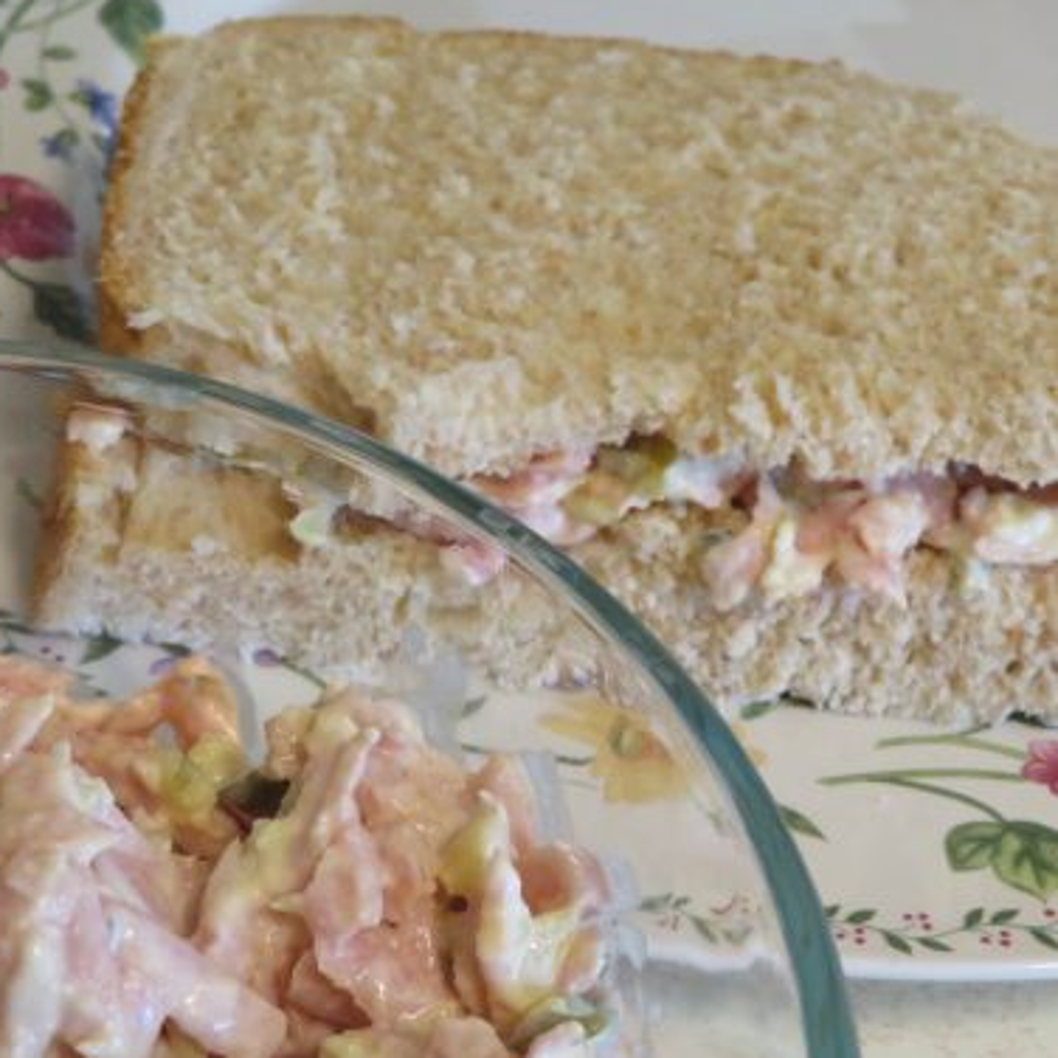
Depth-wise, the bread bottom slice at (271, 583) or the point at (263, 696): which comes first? The point at (263, 696) is in front.
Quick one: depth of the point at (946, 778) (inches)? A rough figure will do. I'd estimate 14 inches.
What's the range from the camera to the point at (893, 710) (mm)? About 366 millimetres from the camera.
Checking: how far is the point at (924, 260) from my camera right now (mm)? Approximately 377 millimetres.
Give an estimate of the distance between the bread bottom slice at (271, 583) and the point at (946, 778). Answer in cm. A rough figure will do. I get 8 centimetres.
